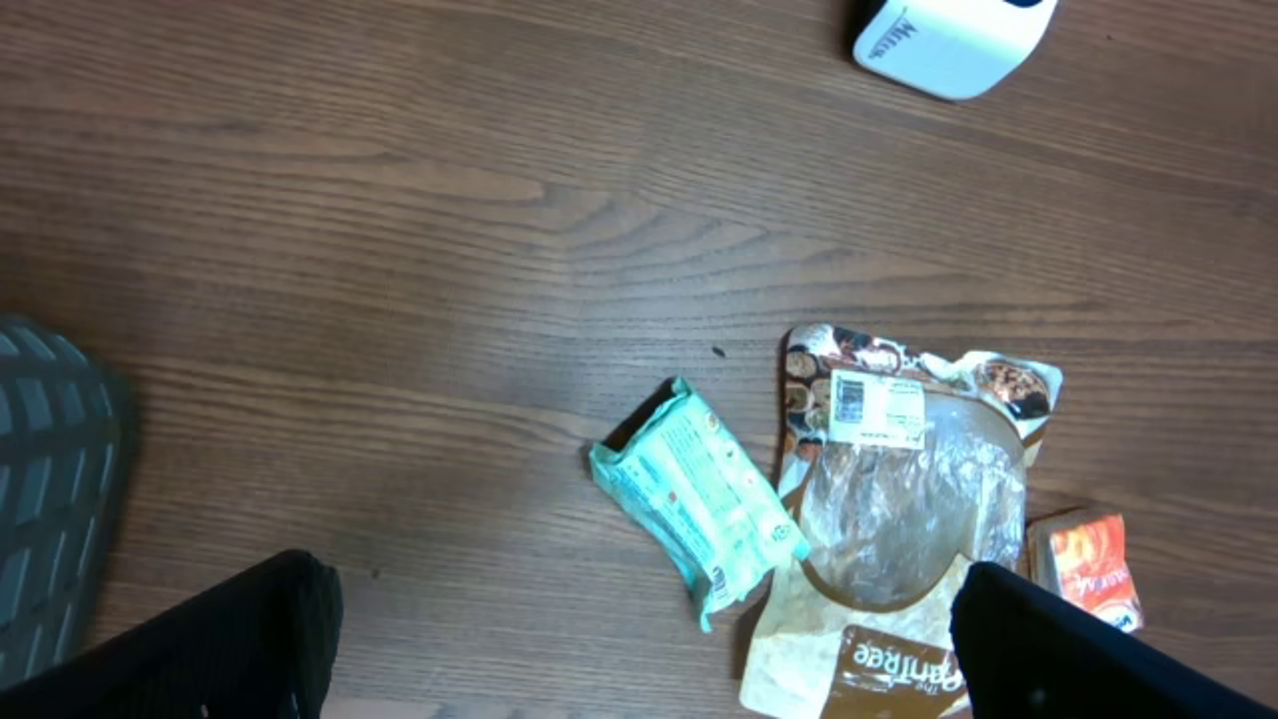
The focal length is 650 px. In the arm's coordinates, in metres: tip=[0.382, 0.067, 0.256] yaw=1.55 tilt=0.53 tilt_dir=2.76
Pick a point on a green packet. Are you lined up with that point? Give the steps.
Green packet: pixel (685, 482)
Spot straight below the gripper: (540, 439)
Error right in the image ≈ 0.074 m
Error up in the image ≈ -0.020 m
Image right, in the arm's axes = (cos(yaw), sin(yaw)) = (cos(1.55), sin(1.55)) = (0.021, 1.000)
Image up, in the arm's axes = (-sin(yaw), cos(yaw)) = (-1.000, 0.021)
Move = error right * image right + error up * image up = 0.074 * (0.021, 1.000) + (-0.020) * (-1.000, 0.021) = (0.022, 0.074) m
New position = tip + move = (0.382, 0.067) + (0.022, 0.074) = (0.404, 0.141) m
Distance to move = sqrt(0.022^2 + 0.074^2) = 0.077 m
Lined up (within 0.02 m)? 0.077 >= 0.02, so no
